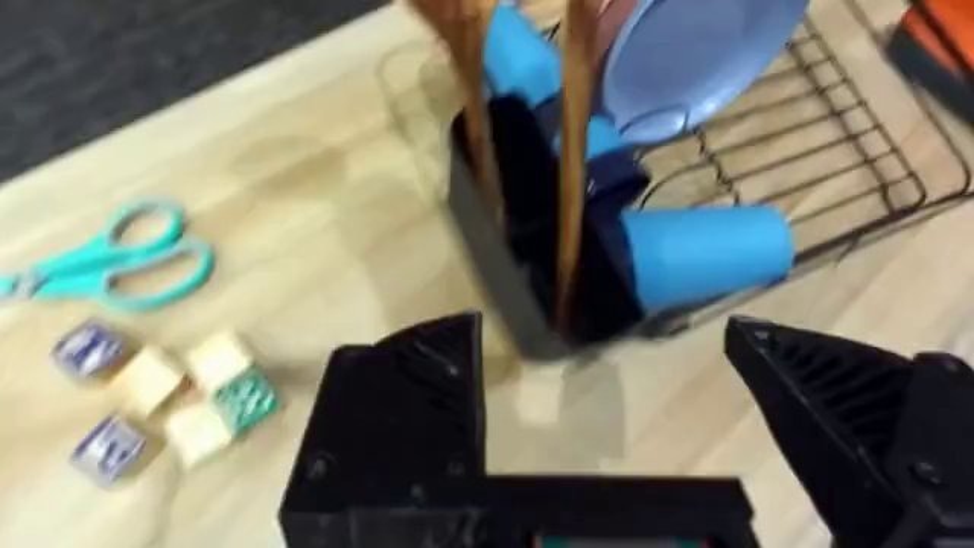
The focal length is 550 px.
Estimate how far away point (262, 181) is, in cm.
41.1
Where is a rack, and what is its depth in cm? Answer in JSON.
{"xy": [792, 137], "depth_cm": 51.5}
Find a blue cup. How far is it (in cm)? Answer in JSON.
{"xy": [708, 250], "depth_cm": 34.3}
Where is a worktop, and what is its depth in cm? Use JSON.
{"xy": [305, 198], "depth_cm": 41.3}
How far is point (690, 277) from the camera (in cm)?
34.3
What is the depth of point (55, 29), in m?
1.336
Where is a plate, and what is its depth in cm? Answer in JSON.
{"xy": [693, 61], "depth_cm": 43.4}
